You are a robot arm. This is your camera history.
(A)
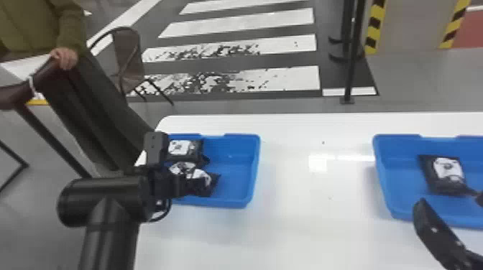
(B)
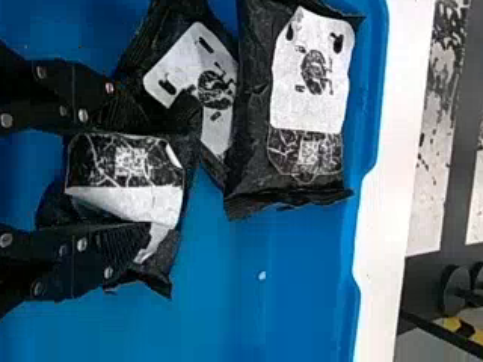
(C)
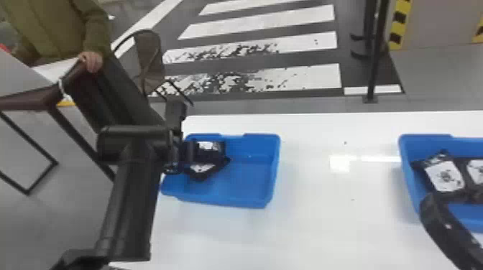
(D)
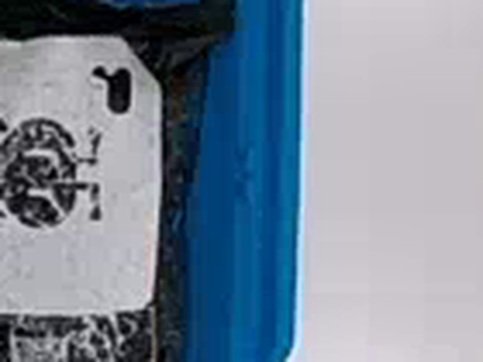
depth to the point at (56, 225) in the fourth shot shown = 17.1 centimetres
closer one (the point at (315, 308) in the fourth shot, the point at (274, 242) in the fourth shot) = The point at (274, 242) in the fourth shot
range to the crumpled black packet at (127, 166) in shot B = 15.9 centimetres
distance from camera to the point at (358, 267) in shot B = 33.7 centimetres
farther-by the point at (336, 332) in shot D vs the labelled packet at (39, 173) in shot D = 12.0 centimetres
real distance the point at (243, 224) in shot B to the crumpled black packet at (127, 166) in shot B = 12.3 centimetres
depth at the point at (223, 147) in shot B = 19.4 centimetres
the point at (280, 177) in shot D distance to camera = 19.1 centimetres
